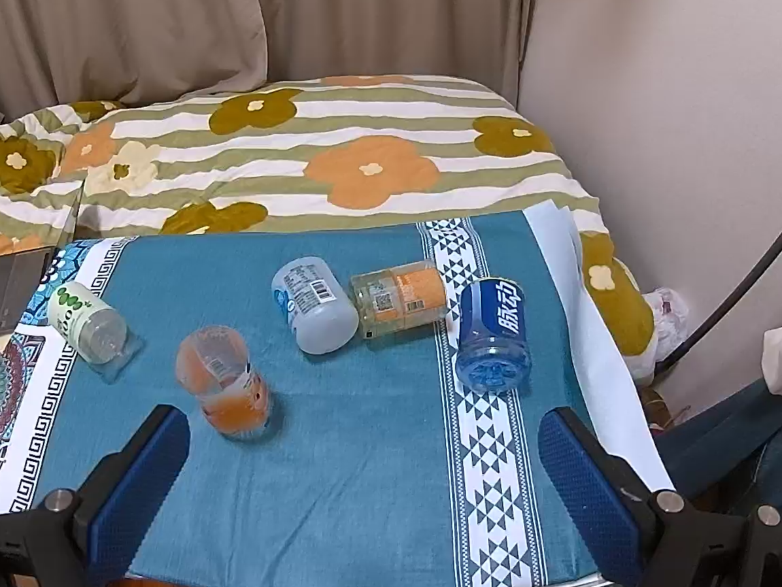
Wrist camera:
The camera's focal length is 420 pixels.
How long is the blue cup at (492, 332) from one end to the other?
(A) 10.3 cm
(B) 5.4 cm
=> A
what's the real distance the green-and-white cup at (88, 322) to the teal cloth at (360, 475)
(A) 29.1 cm
(B) 20.7 cm
(C) 14.8 cm
(D) 10.5 cm
=> A
how far between the orange cup at (224, 380) and the flowered striped blanket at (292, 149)
(A) 129.1 cm
(B) 80.4 cm
(C) 50.1 cm
(D) 31.3 cm
=> B
